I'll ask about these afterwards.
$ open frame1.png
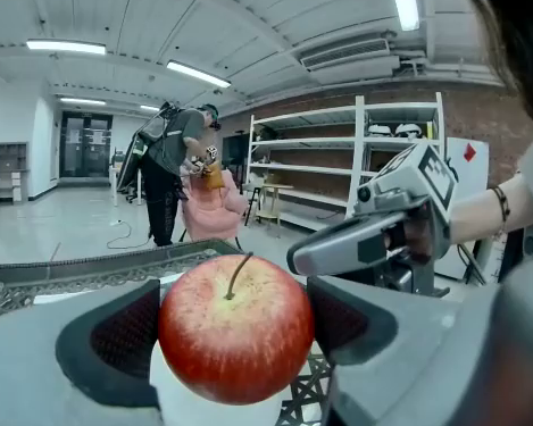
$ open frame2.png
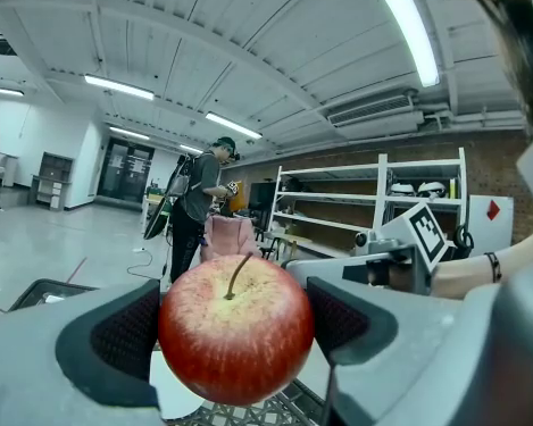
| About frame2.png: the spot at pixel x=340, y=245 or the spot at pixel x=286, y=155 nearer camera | the spot at pixel x=340, y=245 |
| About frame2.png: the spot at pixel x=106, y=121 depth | 339 cm |
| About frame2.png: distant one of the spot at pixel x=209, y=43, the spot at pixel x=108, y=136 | the spot at pixel x=108, y=136 |
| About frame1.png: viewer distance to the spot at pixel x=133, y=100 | 340 cm |
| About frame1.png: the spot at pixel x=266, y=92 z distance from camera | 375 cm |
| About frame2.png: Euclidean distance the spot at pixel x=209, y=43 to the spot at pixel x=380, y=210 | 291 cm |
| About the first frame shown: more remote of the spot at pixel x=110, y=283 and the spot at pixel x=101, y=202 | the spot at pixel x=101, y=202 |
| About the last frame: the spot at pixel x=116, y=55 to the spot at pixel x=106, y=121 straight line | 334 cm |
